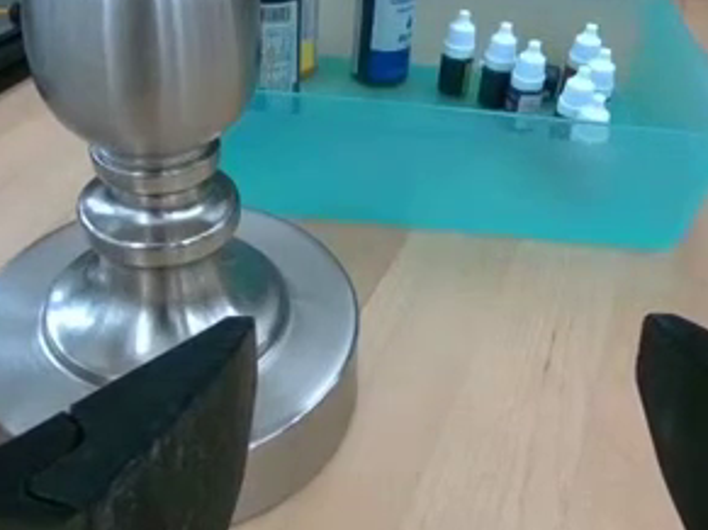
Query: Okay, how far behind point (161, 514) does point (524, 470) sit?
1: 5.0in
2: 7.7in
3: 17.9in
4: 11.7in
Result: 2
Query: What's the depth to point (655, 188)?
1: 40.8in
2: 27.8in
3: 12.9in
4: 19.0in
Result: 3
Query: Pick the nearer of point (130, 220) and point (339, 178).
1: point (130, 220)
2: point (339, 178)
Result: 1
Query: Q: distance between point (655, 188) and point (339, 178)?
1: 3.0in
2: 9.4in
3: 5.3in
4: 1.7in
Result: 3
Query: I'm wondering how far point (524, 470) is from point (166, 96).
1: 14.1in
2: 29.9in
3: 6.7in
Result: 3
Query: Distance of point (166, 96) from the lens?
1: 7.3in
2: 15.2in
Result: 1
